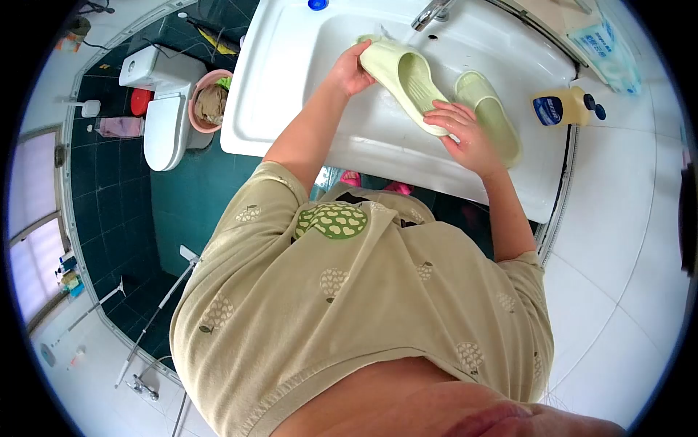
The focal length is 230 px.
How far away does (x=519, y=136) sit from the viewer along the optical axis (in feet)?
1.253

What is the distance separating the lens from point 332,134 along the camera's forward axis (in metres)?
0.352

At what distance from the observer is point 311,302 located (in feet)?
0.511

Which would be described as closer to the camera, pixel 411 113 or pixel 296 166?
pixel 296 166

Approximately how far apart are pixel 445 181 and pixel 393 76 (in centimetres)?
21.7

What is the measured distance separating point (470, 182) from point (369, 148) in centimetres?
21.1

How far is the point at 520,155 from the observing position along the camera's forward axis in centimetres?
39.3

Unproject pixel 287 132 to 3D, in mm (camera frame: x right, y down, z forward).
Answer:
(-100, -132, 313)

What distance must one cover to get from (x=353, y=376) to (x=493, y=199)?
1.142 feet

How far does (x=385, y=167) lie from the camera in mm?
403

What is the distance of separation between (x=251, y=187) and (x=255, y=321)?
0.175 metres

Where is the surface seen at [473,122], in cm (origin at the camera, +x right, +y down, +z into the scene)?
(19.7, -16.0, 30.6)

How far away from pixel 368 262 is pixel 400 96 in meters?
0.287

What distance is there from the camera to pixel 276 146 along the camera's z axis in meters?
0.305

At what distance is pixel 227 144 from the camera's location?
0.389 metres

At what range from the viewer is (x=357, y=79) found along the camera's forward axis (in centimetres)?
36.0

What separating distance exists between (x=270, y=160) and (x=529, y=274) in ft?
1.370

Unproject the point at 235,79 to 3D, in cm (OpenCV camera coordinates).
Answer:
(-24.4, -28.7, 34.6)

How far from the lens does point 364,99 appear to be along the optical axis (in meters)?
0.491
